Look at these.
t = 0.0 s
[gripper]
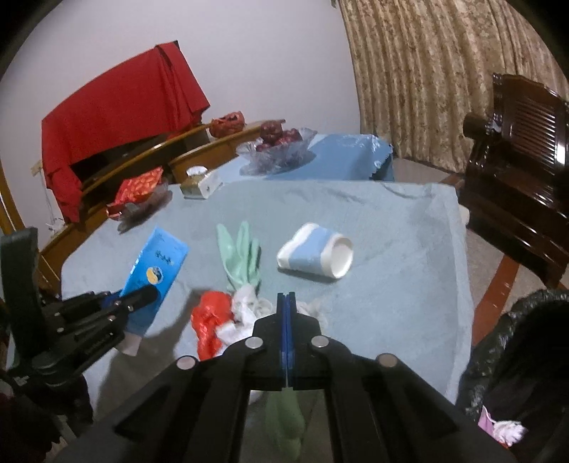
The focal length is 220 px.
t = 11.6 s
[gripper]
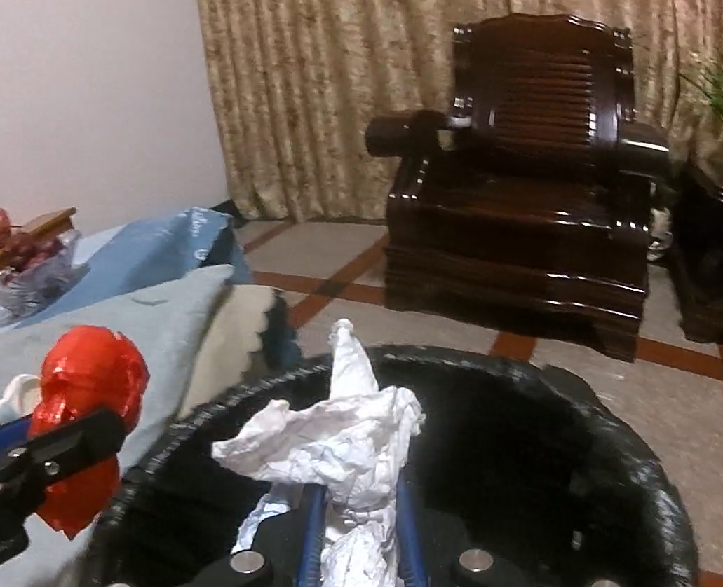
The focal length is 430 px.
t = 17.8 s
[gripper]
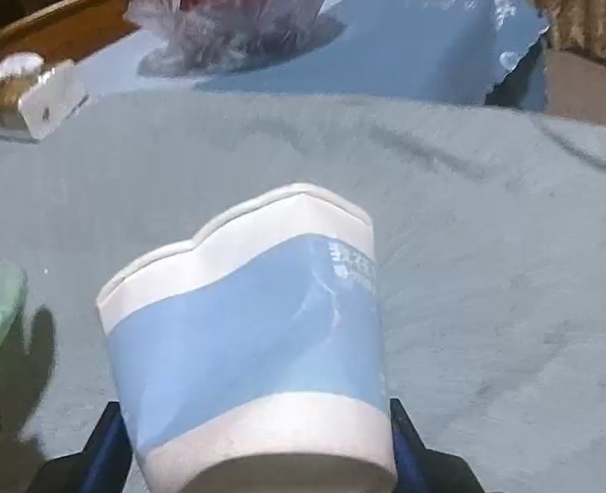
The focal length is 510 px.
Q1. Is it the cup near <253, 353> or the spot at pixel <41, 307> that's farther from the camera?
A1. spot at pixel <41, 307>

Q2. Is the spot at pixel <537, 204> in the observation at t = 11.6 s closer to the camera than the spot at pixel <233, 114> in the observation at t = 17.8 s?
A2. no

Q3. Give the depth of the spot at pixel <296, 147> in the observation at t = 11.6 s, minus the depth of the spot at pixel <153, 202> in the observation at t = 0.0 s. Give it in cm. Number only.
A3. 168.4

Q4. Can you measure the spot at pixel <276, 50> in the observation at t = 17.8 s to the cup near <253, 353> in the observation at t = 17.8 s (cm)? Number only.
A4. 48.6

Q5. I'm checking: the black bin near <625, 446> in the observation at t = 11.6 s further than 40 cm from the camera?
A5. no

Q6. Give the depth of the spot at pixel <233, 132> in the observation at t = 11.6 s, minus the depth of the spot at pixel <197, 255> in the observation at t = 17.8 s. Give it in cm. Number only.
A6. 233.1

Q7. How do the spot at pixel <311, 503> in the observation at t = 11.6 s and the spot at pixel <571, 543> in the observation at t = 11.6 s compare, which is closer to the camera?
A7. spot at pixel <311, 503> in the observation at t = 11.6 s

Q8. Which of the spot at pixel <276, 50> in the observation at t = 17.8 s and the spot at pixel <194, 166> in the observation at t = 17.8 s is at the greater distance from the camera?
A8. spot at pixel <276, 50> in the observation at t = 17.8 s

